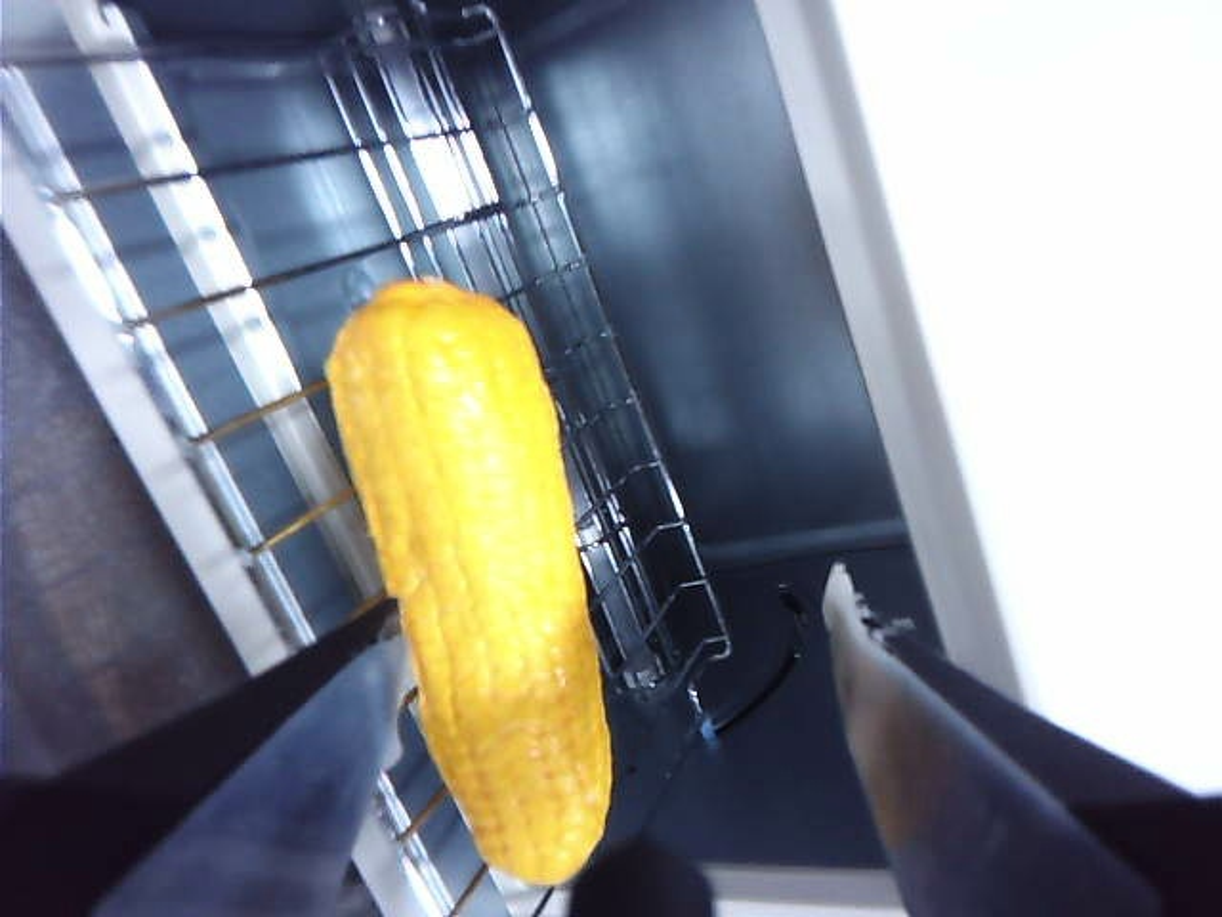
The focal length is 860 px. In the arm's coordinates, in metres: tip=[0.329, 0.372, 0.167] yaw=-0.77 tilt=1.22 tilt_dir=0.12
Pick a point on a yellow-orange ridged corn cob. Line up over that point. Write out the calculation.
Yellow-orange ridged corn cob: pixel (480, 575)
Spot straight below the gripper: (61, 699)
Offset right in the image ~ 0.012 m
Offset up in the image ~ 0.016 m
Image right, in the arm's axes = (cos(yaw), sin(yaw)) = (cos(-0.77), sin(-0.77)) = (0.718, -0.696)
Image up, in the arm's axes = (-sin(yaw), cos(yaw)) = (0.696, 0.718)
Move = offset right * image right + offset up * image up = 0.012 * (0.718, -0.696) + 0.016 * (0.696, 0.718) = (0.020, 0.003) m
Goal = tip + move = (0.329, 0.372) + (0.020, 0.003) = (0.349, 0.375) m
Length of the move = sqrt(0.020**2 + 0.003**2) = 0.02022 m
Lined up before the move (within 0.02 m)? 0.02022 >= 0.02, so no
